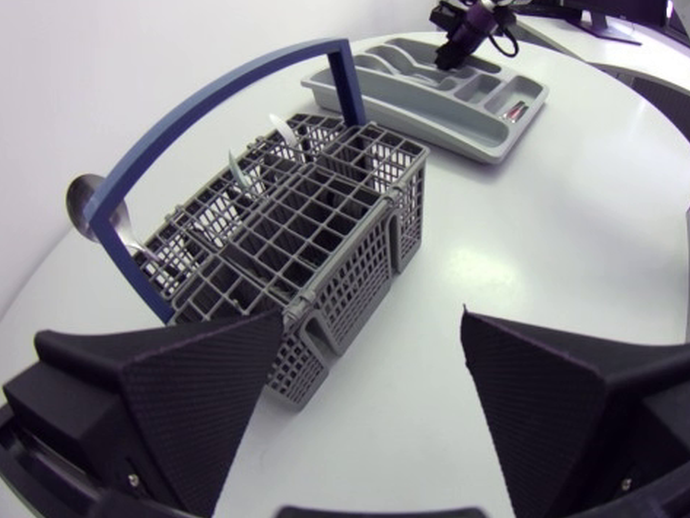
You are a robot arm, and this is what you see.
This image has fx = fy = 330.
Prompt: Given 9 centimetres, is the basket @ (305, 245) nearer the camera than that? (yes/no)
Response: No

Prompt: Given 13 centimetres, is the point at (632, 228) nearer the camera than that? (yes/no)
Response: No

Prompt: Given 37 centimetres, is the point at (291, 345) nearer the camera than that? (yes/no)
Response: Yes

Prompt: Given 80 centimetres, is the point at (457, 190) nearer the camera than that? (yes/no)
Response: Yes

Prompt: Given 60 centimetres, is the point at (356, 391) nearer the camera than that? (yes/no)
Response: Yes

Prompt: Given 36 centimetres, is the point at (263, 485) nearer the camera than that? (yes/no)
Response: Yes

